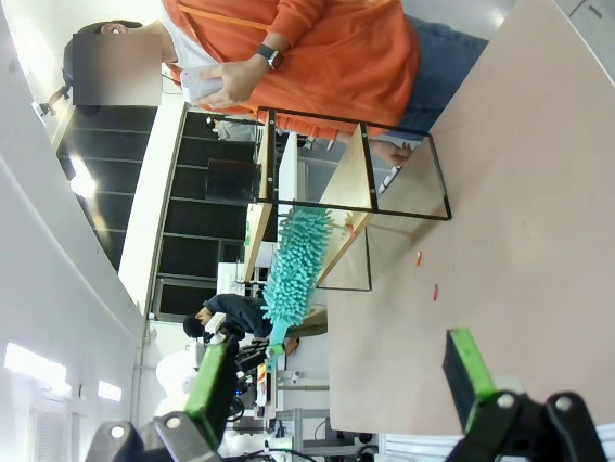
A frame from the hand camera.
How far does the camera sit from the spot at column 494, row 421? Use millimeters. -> Depth: 88 millimeters.
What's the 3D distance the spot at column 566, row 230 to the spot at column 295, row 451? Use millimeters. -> The distance is about 2146 millimeters.
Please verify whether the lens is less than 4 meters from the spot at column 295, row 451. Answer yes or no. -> yes
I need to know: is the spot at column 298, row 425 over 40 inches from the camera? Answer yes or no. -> yes
